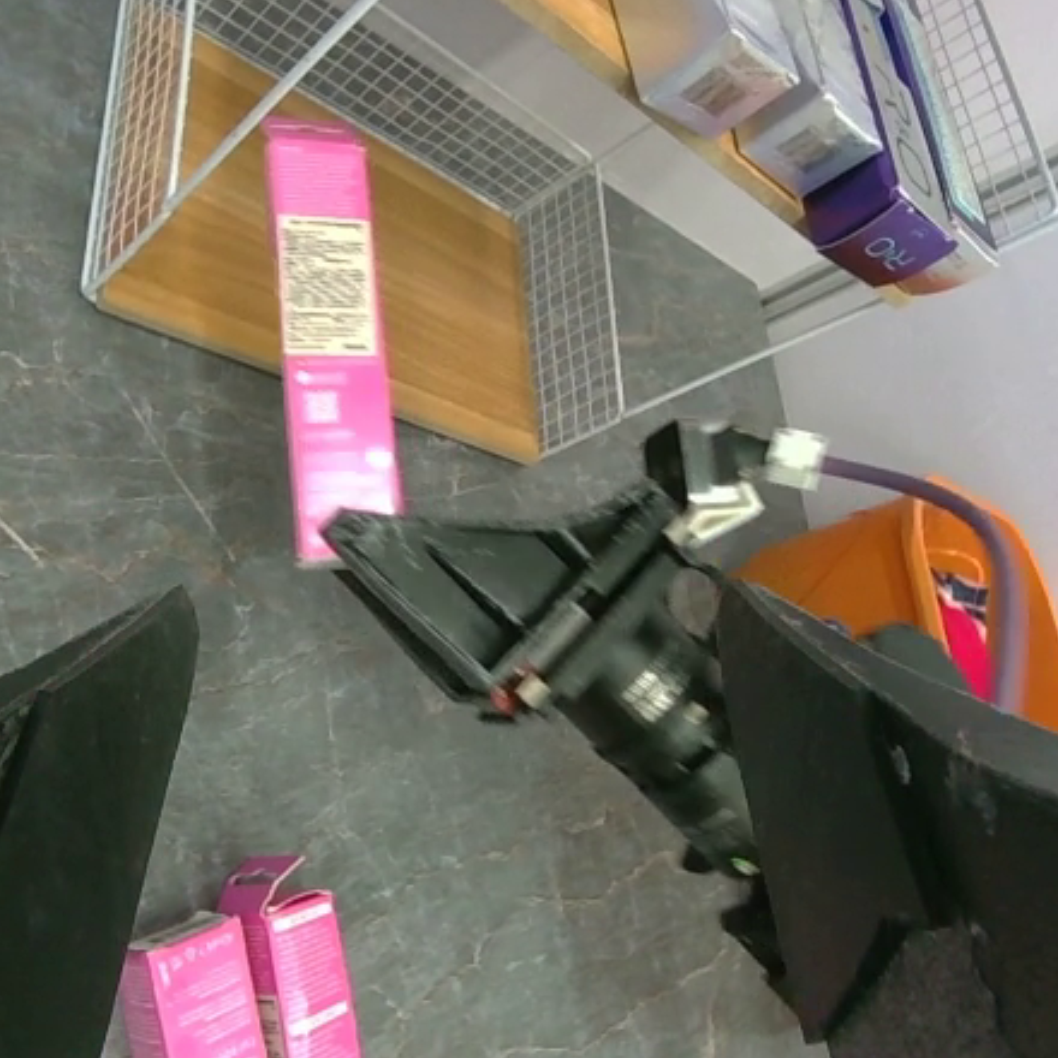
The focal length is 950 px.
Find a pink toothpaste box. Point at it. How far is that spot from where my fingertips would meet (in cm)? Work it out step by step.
Where the fingertips would meet: at (455, 612), depth ≈ 14.9 cm
Pink toothpaste box: at (316, 164), depth ≈ 35.9 cm
Ahead = object depth − fingertip depth = 35.9 − 14.9 = 21.0 cm
Right of the fingertips ≈ -5.5 cm
Down from the fingertips ≈ -14.4 cm
Distance = √(ahead² + right² + down²) = √(21.0² + (-5.5)² + (-14.4)²) = 26.1 cm
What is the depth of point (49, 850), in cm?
9.7
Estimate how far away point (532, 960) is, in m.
0.492
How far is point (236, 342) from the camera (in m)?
0.463
